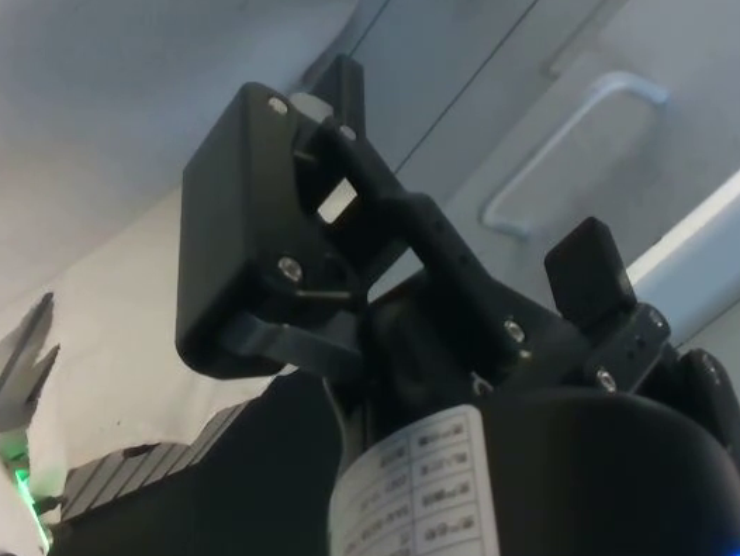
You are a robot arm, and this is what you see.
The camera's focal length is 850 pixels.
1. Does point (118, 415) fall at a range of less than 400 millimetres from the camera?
No.
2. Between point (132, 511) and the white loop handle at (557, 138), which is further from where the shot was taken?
Point (132, 511).
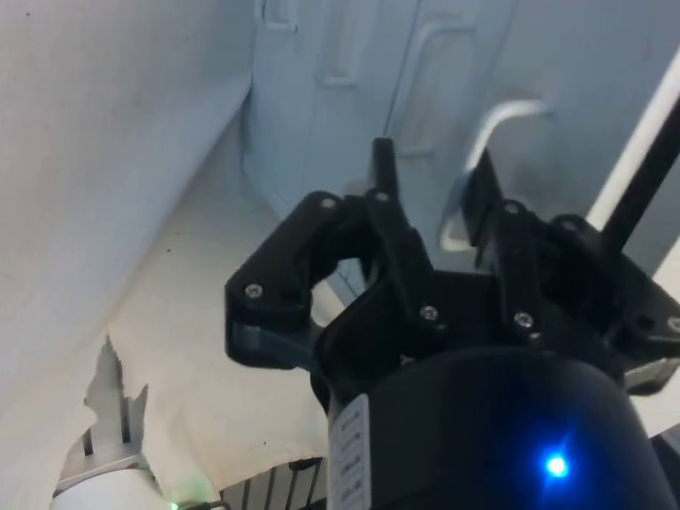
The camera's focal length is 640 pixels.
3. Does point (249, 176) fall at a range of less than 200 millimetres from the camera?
No.
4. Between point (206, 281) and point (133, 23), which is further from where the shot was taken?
Point (206, 281).
